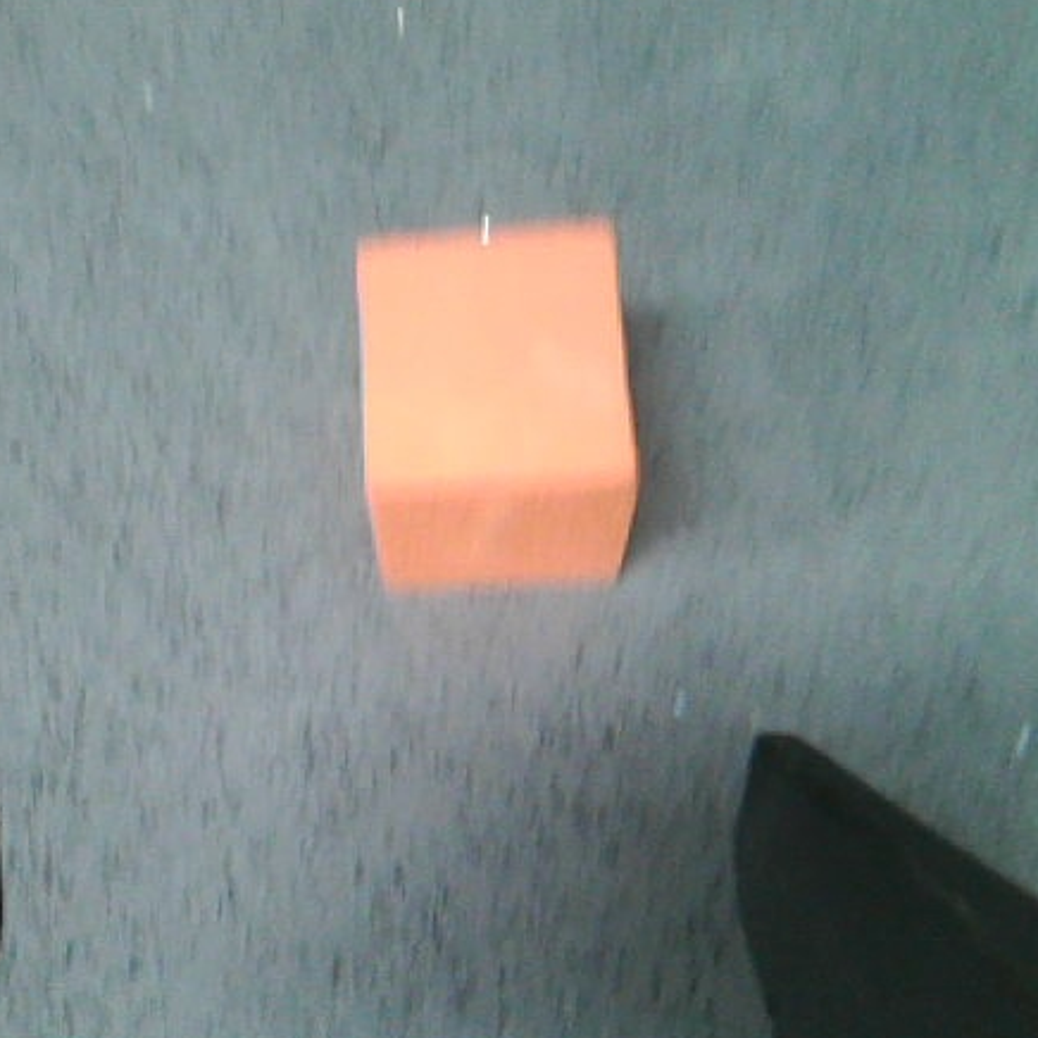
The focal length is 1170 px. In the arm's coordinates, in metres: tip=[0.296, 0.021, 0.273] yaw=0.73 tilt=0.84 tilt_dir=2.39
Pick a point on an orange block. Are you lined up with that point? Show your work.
Orange block: pixel (496, 391)
Where the gripper would land if it went straight down: (471, 993)
Error right in the picture ≈ 0.016 m
Error up in the picture ≈ 0.116 m
Picture right, in the arm's axes = (cos(yaw), sin(yaw)) = (cos(0.73), sin(0.73)) = (0.745, 0.667)
Picture up, in the arm's axes = (-sin(yaw), cos(yaw)) = (-0.667, 0.745)
Move = error right × picture right + error up × picture up = 0.016 × (0.745, 0.667) + 0.116 × (-0.667, 0.745) = (-0.065, 0.097) m
Goal = tip + move = (0.296, 0.021) + (-0.065, 0.097) = (0.231, 0.118) m
Distance to move = √((-0.065)² + 0.097²) = 0.117 m
Lined up (within 0.02 m)? 0.117 ≥ 0.02, so no
